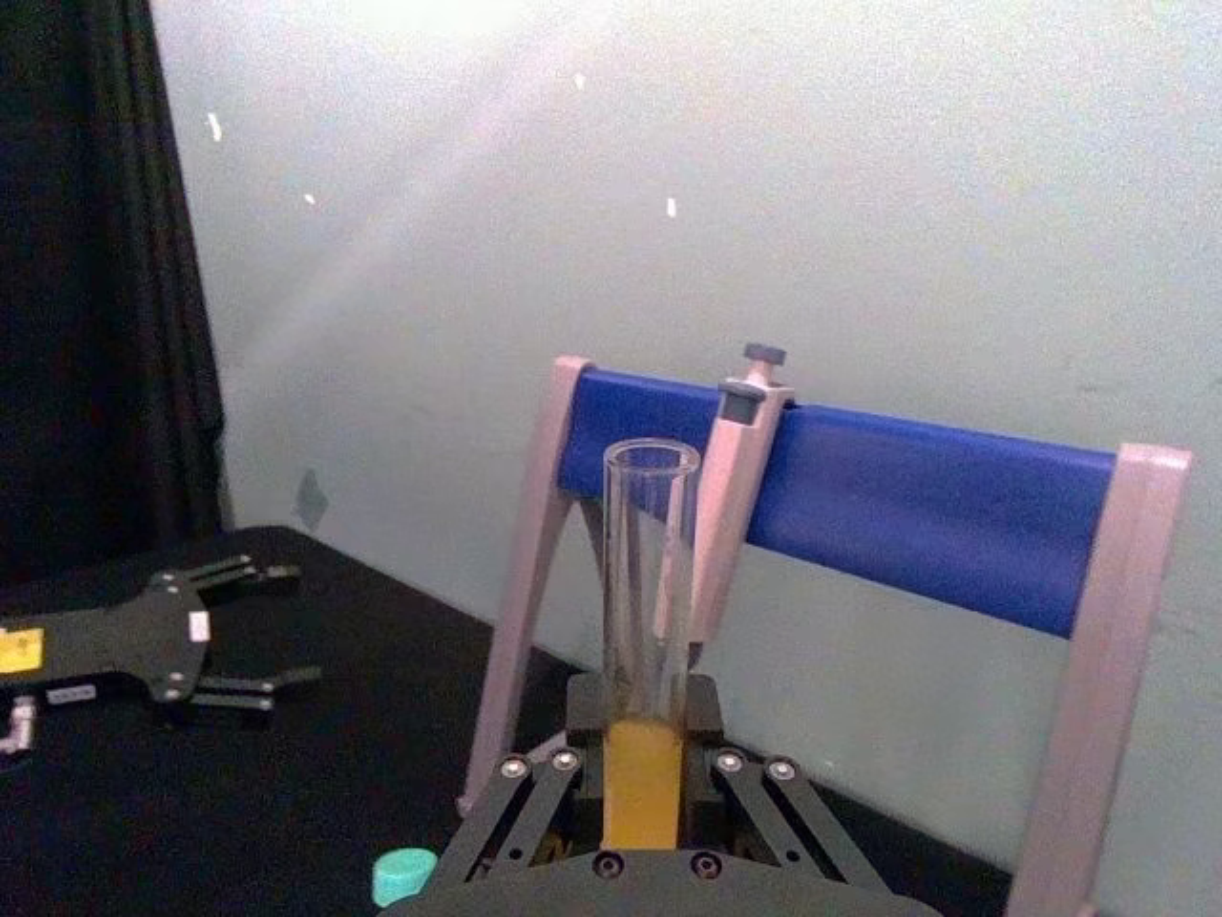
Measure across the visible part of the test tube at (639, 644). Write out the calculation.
Real span ≈ 1.5 cm
Edge pixels: (604, 644), (688, 644)
Apparent span = 688 - 604 = 84 px
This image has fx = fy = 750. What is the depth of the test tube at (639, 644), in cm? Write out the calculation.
Depth = focal length · real span / apparent span = 750 · 1.5 / 84 = 13.4 cm
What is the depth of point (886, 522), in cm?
31.0
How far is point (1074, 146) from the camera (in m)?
0.344
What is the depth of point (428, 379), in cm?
68.1
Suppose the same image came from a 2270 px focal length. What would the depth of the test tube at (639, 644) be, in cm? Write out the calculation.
Depth = focal length · real span / apparent span = 2270 · 1.5 / 84 = 40.5 cm
